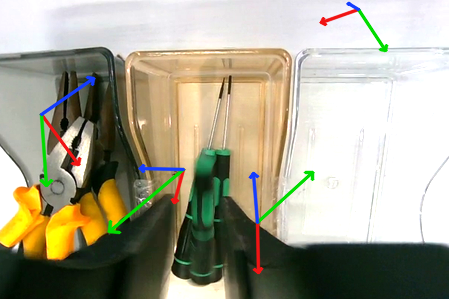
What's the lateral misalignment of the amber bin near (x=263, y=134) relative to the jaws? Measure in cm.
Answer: 4.4 cm right
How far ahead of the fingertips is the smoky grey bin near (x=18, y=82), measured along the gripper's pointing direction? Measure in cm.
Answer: 6.9 cm
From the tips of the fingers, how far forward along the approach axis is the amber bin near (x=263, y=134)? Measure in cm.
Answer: 6.5 cm
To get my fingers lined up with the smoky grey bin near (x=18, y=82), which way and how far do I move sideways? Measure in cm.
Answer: 11.1 cm left
